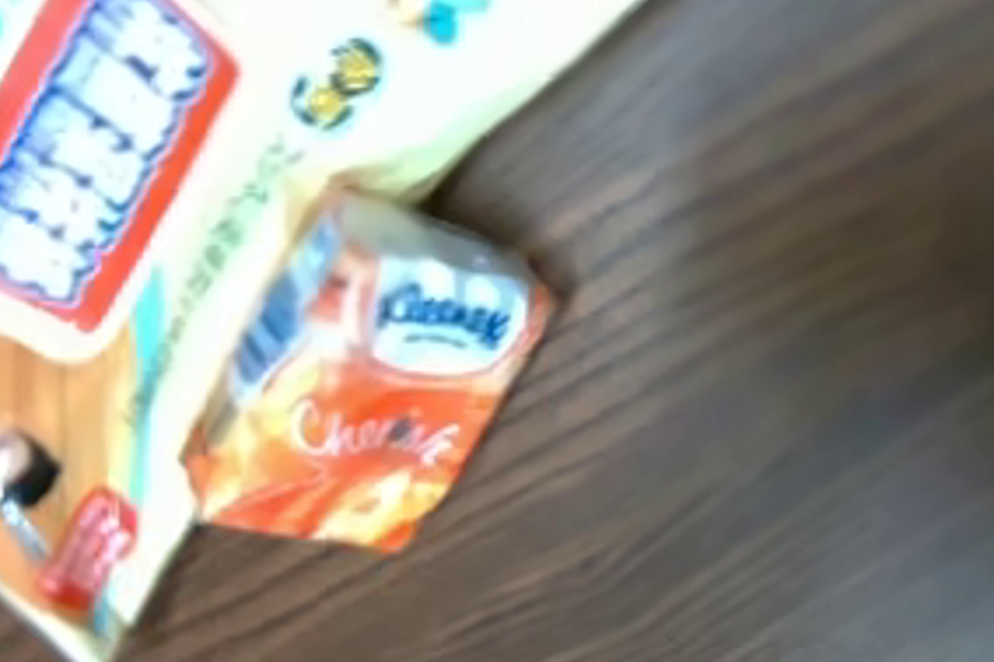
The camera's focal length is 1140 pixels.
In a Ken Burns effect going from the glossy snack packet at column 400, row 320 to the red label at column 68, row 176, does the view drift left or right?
left
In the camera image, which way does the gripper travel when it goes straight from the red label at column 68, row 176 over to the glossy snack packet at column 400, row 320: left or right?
right
